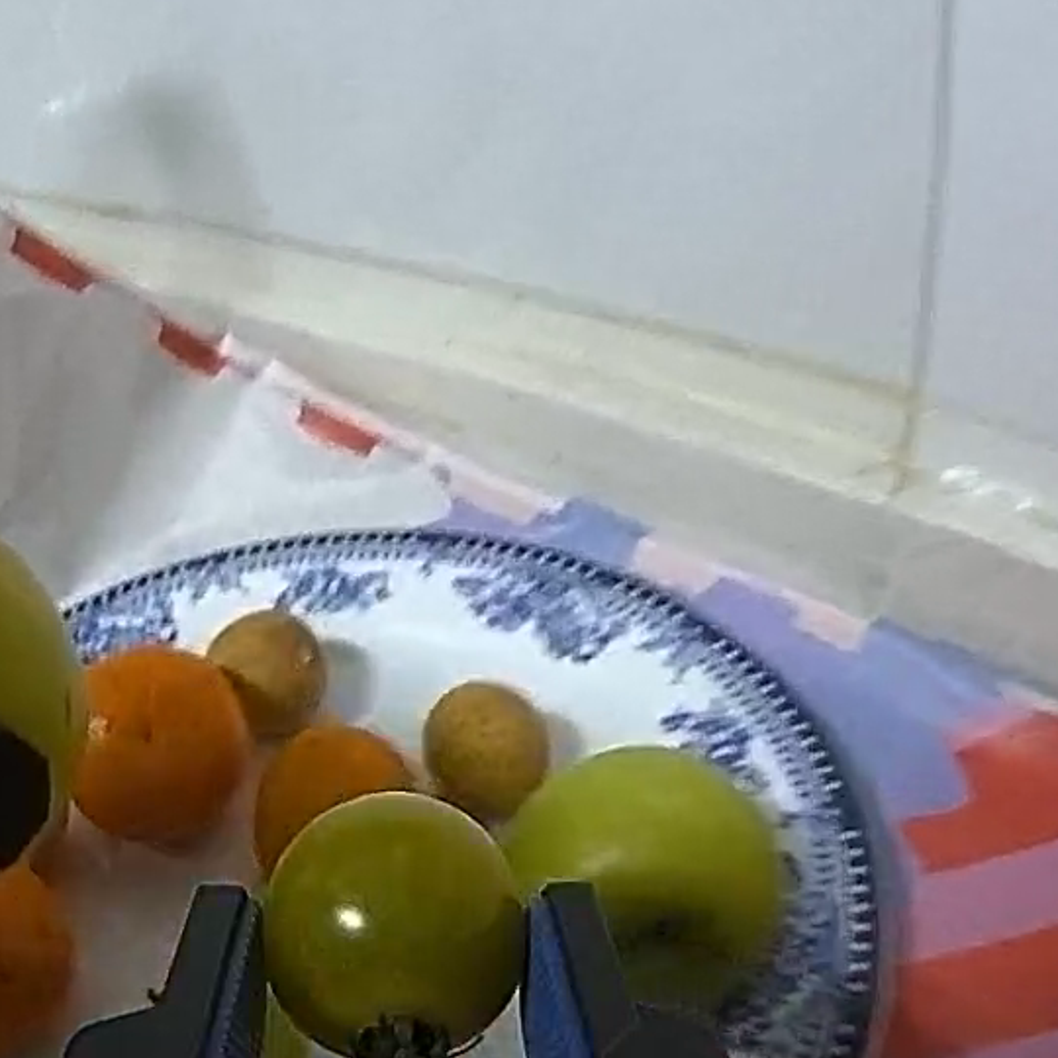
<question>Suppose the green apple and the small green tomato at pixel (394, 919) swapped spots. In the image, which side of the small green tomato at pixel (394, 919) would the green apple then be on: left or right?
a: left
b: right</question>
<answer>a</answer>
<question>Is the small green tomato at pixel (394, 919)'s pixel column index in the image higher than the green apple's?
a: no
b: yes</question>
<answer>a</answer>
